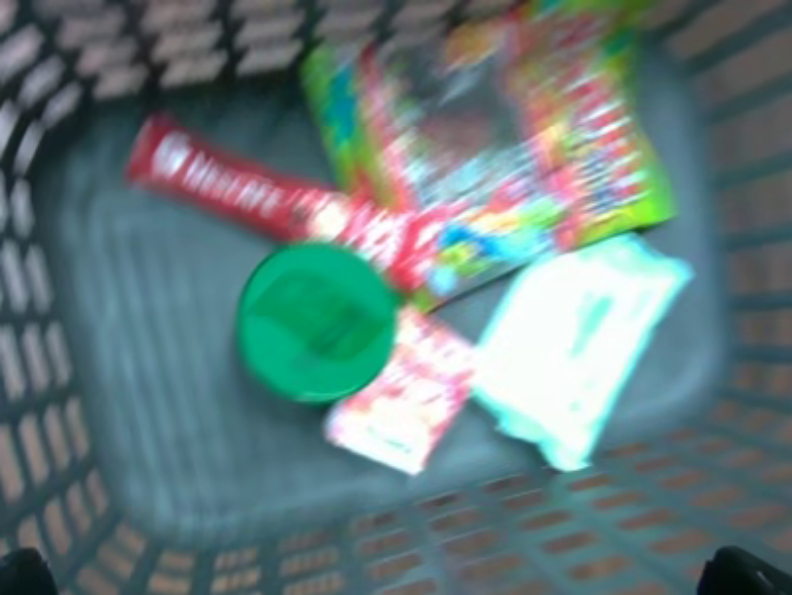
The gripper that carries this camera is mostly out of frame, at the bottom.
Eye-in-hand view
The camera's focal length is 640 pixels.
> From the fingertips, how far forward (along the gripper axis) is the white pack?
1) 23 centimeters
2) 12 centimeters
1
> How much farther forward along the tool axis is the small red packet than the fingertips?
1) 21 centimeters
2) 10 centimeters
1
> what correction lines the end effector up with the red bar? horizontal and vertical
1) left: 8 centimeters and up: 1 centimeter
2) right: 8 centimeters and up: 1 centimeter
1
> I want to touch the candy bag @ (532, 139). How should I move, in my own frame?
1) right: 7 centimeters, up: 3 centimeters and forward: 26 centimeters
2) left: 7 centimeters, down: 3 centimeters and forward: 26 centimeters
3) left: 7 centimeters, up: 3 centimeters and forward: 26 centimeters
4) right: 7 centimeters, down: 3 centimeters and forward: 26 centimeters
1
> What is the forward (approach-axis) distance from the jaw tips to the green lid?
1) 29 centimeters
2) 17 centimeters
2
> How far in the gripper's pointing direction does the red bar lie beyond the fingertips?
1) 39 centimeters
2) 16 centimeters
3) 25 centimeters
3
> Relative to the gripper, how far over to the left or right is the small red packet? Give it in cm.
right: 1 centimeter
